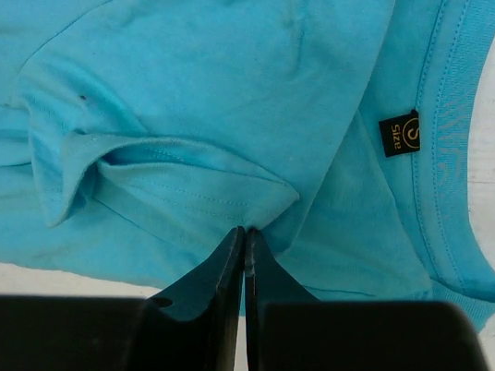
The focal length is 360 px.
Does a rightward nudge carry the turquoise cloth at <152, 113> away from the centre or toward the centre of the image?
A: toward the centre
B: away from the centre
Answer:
A
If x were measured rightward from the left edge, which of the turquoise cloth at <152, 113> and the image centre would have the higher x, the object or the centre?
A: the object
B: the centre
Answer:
B
